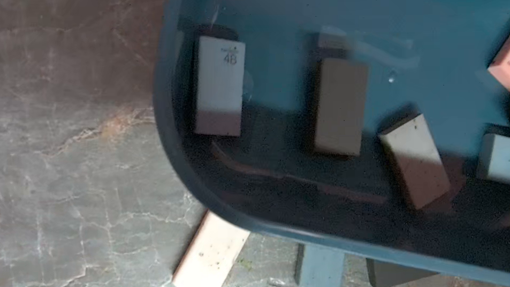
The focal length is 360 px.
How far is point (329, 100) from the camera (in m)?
0.18
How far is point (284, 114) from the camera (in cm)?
19.5
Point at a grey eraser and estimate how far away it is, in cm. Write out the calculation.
Location: (343, 76)
Edge pixels: (317, 104), (364, 108)
Apparent size = sqrt((364 - 317)**2 + (108 - 104)**2) = 47 px
Actual size ~ 2.4 cm
Distance from the camera = focal length * actual size / apparent size = 360 * 2.4 / 47 = 18.4 cm
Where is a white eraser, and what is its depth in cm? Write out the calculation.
Location: (222, 54)
Edge pixels: (197, 84), (242, 87)
Apparent size = sqrt((242 - 197)**2 + (87 - 84)**2) = 45 px
Actual size ~ 2.3 cm
Distance from the camera = focal length * actual size / apparent size = 360 * 2.3 / 45 = 18.4 cm
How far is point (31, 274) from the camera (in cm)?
19.0
